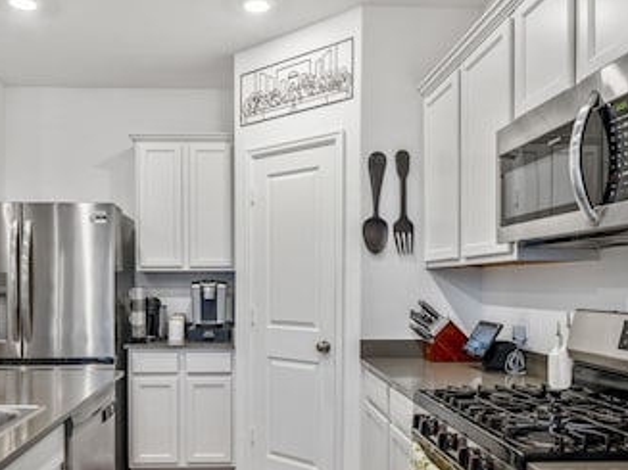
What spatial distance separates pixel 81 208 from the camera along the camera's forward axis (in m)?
3.70

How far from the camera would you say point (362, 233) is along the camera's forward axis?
327cm

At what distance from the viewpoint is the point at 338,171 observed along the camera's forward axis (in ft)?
11.0

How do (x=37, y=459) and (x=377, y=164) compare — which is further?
(x=377, y=164)

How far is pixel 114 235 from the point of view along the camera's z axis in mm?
3746

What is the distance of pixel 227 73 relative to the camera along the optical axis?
4392 mm

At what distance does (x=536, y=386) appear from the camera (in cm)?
232

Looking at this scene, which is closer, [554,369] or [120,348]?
[554,369]

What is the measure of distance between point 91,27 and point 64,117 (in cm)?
130

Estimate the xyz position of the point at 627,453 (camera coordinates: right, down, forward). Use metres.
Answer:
(0.69, 0.49, 1.40)

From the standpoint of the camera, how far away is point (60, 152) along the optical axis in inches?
182

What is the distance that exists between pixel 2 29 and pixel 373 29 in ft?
6.97

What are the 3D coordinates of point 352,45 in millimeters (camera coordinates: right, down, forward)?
(195, -1010, 3388)

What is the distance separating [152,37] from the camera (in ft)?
12.1

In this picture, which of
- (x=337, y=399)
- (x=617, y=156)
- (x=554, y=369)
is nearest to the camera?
(x=617, y=156)

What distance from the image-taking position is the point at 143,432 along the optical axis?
12.8ft

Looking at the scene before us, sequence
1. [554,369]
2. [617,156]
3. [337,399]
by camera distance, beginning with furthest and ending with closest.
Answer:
[337,399] > [554,369] > [617,156]

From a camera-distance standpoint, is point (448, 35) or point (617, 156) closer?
point (617, 156)

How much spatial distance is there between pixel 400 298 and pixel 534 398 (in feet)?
4.16

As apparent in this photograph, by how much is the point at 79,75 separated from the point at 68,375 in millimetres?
2606

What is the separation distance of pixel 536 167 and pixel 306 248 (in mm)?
1659

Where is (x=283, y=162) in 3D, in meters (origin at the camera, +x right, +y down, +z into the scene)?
(-0.19, -0.42, 3.65)

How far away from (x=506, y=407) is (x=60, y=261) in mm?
2790
